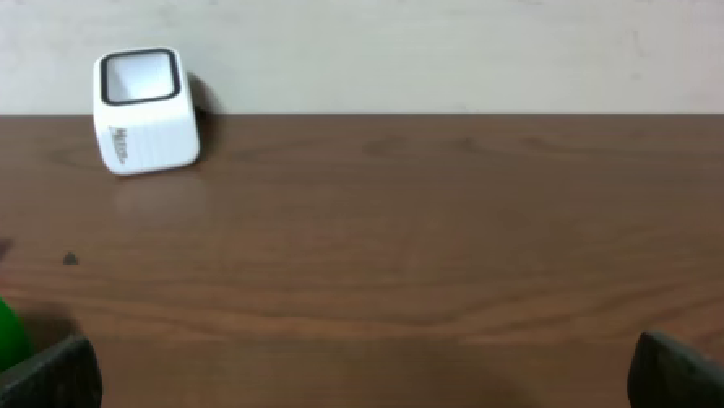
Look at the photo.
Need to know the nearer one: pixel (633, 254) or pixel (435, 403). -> Pixel (435, 403) is nearer the lens.
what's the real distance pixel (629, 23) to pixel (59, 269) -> The distance is about 0.572 m.
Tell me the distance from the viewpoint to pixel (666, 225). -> About 0.416 m from the camera.
